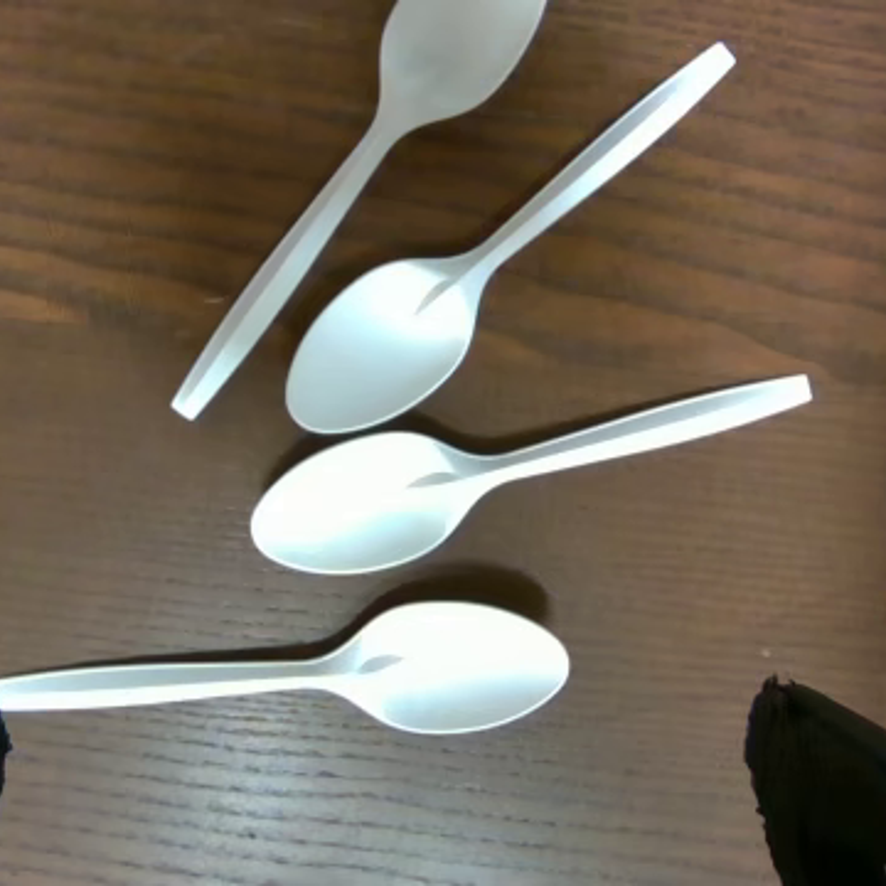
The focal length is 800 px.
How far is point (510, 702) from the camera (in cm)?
22.1
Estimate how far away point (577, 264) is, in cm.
23.5
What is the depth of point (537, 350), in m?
0.235
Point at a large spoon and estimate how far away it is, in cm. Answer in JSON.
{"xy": [446, 668], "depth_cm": 22.3}
